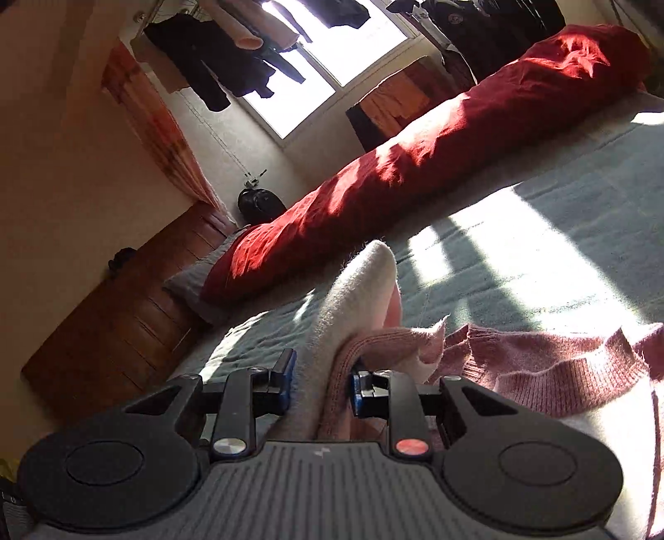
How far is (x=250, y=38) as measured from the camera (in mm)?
1149

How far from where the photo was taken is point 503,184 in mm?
468

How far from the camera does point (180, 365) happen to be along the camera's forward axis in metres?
1.250

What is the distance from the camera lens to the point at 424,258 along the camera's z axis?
495 mm

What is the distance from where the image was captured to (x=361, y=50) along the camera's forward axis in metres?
1.899

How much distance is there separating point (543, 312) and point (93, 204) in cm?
189.8

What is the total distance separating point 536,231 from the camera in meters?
0.320

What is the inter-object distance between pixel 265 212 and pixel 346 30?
161.4cm

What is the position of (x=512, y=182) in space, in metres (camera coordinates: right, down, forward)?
(0.337, -0.184, 0.451)

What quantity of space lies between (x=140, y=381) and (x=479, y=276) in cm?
139.7

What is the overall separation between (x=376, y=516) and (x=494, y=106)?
73.2cm

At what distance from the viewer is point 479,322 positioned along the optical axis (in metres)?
0.289

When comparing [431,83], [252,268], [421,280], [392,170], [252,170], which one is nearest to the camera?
[421,280]

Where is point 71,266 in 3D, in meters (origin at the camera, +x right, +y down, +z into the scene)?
(-1.249, -0.096, 1.173)

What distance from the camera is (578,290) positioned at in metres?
0.217

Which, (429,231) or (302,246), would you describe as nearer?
(429,231)

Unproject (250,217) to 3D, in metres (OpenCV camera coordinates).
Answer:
(-0.488, -0.469, 2.063)

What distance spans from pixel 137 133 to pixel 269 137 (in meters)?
1.325

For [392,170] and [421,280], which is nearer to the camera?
[421,280]

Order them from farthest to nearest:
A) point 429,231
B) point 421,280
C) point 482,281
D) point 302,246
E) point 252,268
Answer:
point 252,268
point 302,246
point 429,231
point 421,280
point 482,281

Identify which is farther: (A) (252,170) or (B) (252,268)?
(A) (252,170)

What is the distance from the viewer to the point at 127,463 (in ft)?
0.146

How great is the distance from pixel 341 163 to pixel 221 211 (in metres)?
1.181
